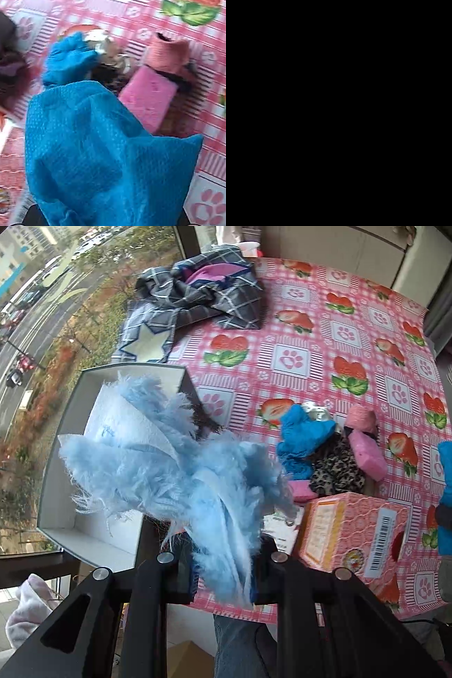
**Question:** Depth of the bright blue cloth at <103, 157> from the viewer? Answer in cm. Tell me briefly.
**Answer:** Somewhere near 8.2 cm.

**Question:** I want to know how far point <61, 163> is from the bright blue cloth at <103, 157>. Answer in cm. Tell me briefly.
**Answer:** 1.4 cm

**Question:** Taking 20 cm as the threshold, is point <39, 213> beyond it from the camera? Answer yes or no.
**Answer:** no

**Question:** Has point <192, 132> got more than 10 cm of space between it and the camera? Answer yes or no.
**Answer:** yes

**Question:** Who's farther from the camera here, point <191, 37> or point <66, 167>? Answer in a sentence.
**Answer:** Point <191, 37>, it's more distant.

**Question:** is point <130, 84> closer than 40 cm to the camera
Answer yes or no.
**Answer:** yes

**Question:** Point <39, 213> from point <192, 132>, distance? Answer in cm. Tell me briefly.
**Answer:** Somewhere around 23.9 cm.

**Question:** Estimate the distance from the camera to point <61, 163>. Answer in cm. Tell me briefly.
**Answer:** Approximately 8.2 cm.

